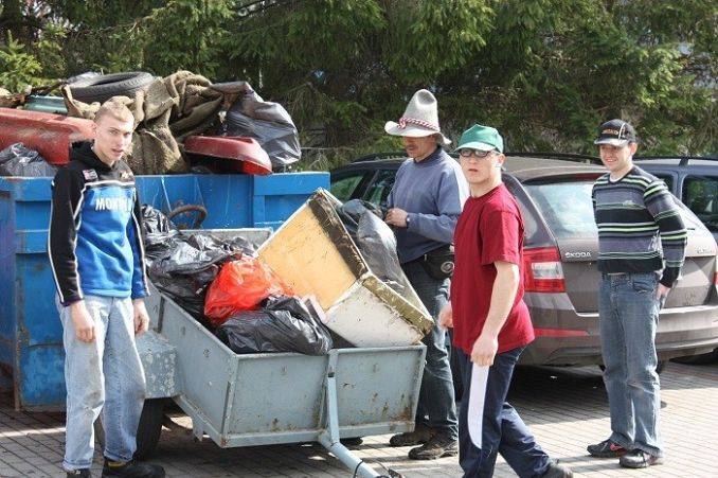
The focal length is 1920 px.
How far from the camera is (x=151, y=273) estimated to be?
10.5 metres

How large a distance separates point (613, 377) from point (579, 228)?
1.59 metres

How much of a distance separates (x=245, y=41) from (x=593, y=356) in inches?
368

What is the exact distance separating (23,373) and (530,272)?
10.8ft

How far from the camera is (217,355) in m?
9.70

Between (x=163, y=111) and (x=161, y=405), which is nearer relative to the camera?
(x=161, y=405)

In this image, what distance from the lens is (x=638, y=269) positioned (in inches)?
431

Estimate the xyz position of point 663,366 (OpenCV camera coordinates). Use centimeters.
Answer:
(231, 96, 1456)

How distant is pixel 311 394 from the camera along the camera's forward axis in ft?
32.8

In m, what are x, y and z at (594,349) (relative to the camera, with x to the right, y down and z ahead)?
(1.53, 0.71, 12.43)

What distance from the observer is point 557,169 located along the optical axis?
43.3ft

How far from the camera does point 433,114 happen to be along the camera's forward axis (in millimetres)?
11268

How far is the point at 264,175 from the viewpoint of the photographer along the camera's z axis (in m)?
12.7

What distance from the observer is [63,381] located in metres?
11.5

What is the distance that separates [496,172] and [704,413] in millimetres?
5295

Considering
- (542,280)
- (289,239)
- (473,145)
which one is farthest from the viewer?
(542,280)

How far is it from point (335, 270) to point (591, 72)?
13.4 metres

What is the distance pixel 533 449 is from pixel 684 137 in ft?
51.8

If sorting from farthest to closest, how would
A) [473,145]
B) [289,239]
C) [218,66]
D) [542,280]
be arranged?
[218,66] → [542,280] → [289,239] → [473,145]

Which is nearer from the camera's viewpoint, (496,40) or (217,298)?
(217,298)

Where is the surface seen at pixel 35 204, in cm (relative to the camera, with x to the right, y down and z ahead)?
(-190, -21, 1126)

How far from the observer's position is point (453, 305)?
895 centimetres

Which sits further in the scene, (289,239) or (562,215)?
(562,215)
